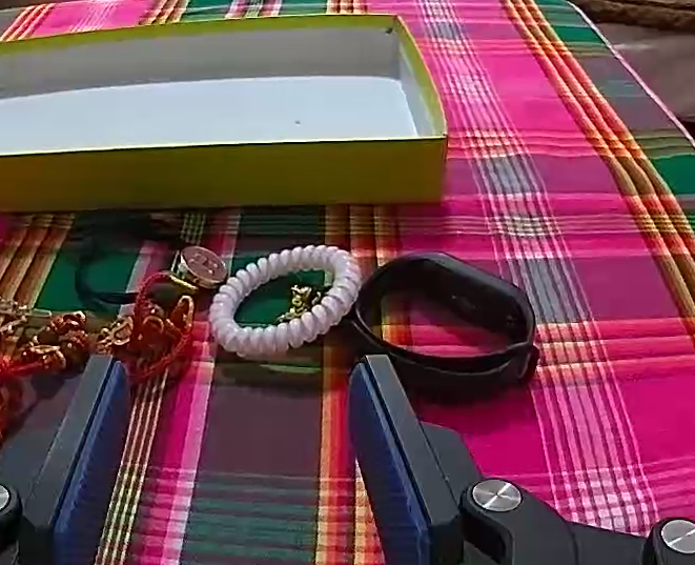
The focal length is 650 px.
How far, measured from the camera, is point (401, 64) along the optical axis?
36.4cm

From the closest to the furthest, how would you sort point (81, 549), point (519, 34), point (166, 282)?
1. point (81, 549)
2. point (166, 282)
3. point (519, 34)

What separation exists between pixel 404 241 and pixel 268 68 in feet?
0.571

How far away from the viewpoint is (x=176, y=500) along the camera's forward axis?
177 mm

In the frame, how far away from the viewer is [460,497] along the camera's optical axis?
8.5 centimetres

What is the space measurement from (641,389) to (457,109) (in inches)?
7.72

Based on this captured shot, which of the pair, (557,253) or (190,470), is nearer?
(190,470)

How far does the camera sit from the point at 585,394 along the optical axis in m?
0.209

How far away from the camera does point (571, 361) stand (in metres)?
0.220

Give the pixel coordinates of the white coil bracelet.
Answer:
(286, 300)

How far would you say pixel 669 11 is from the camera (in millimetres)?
763

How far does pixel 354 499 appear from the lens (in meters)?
0.181

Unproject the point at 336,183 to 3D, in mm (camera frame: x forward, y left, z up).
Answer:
(272, 4, 42)

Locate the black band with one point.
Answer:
(449, 316)

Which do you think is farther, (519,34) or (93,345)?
(519,34)

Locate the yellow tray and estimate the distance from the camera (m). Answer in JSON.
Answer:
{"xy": [155, 179], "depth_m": 0.264}

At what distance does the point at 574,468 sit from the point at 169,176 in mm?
194

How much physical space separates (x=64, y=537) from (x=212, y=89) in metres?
0.325

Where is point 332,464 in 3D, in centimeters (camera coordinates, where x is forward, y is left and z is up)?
(19.0, 0.3, -5.5)

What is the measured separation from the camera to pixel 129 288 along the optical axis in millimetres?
241
